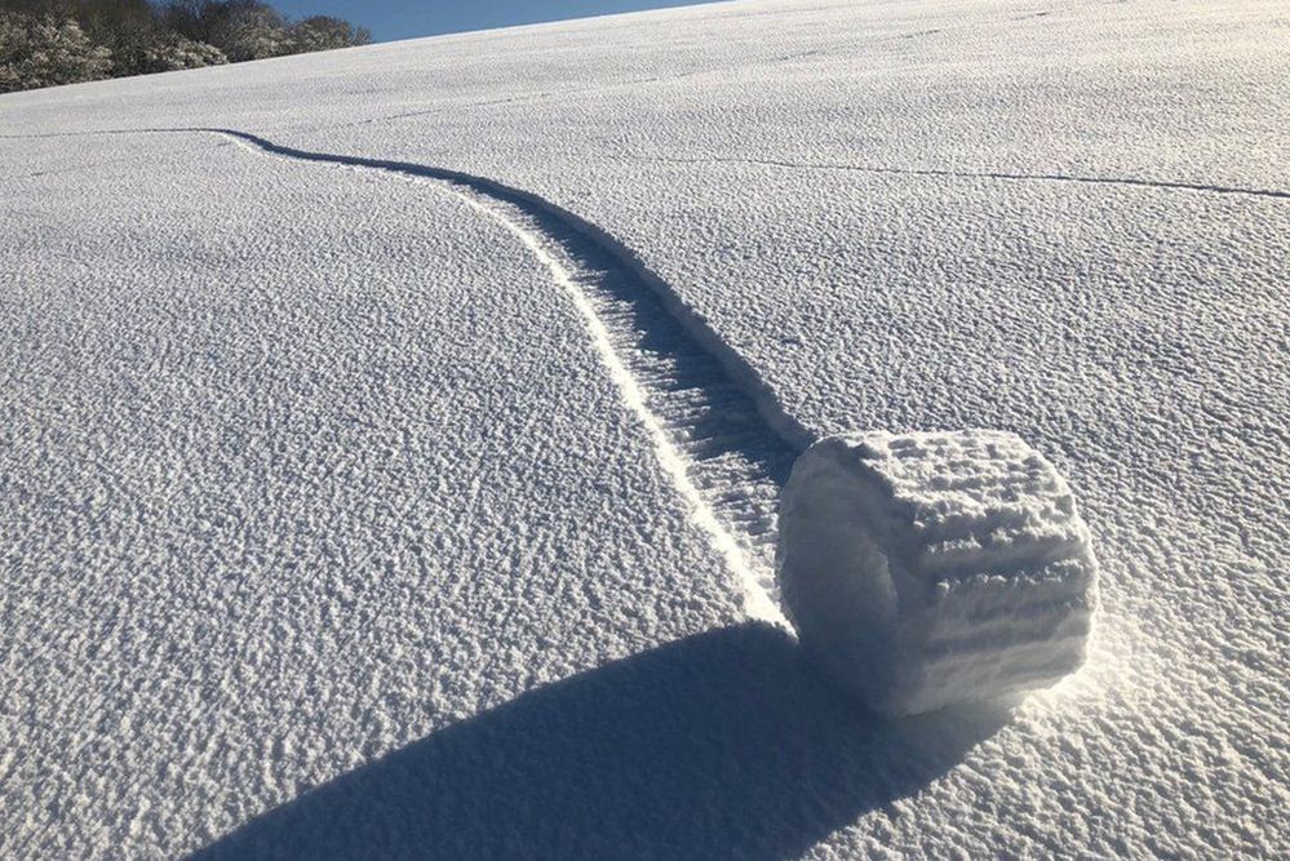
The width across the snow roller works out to 41 cm.
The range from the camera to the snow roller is 241 cm.
